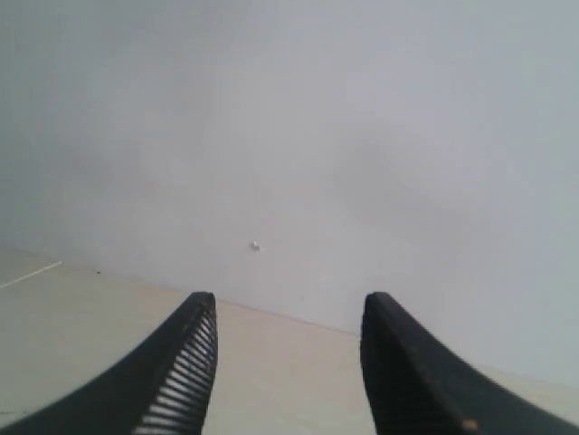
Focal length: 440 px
Of the white wall at pixel (x=362, y=136) and the spot at pixel (x=284, y=283), the one sitting further away is the spot at pixel (x=284, y=283).
Of the spot at pixel (x=428, y=379) and the spot at pixel (x=571, y=348), the one sitting further away is the spot at pixel (x=571, y=348).
The photo places the spot at pixel (x=430, y=253) at a depth of 62.6 centimetres.
